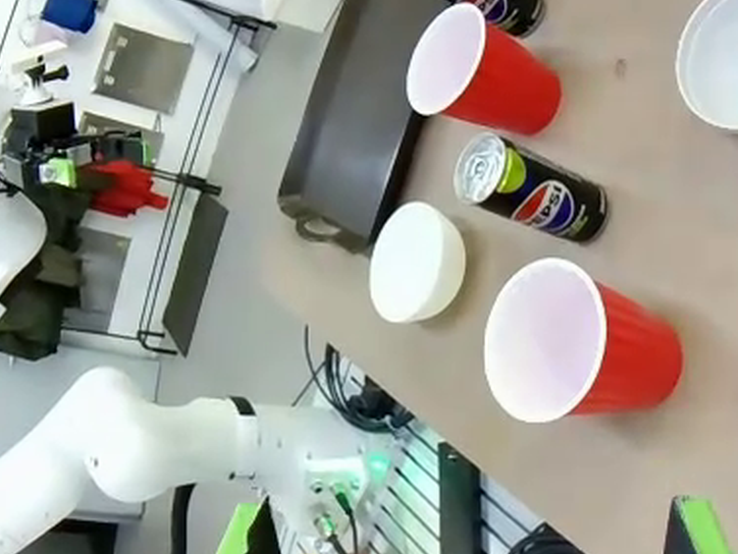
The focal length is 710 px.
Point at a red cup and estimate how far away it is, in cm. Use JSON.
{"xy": [474, 73], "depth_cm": 52.3}
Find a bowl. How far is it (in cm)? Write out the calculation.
Position in the image: (421, 250)
Edges: (417, 203), (417, 321)
Apparent span = 321 - 203 = 118 px
Physical span: about 11.2 cm
Distance from the camera = focal length * physical span / apparent span = 710 * 11.2 / 118 = 67.4 cm
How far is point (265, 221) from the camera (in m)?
3.236
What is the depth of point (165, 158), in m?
3.704
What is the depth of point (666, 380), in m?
0.450
